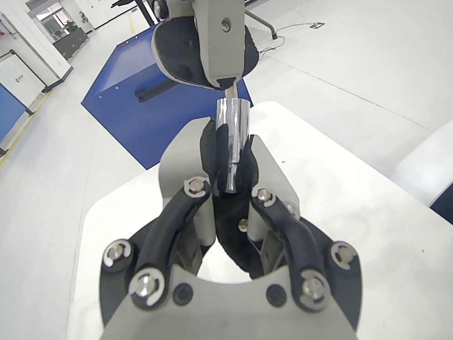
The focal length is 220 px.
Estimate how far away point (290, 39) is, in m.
2.372
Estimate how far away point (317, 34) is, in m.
2.229
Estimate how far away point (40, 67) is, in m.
4.807
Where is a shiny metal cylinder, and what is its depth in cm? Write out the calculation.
Pixel: (231, 112)
Edge pixels: (228, 192), (233, 97)
Size in the image = sqrt((233 - 228)**2 + (192 - 97)**2) = 95 px
Physical size ~ 5.0 cm
Distance = focal length * physical size / size in the image = 220 * 5.0 / 95 = 11.6 cm
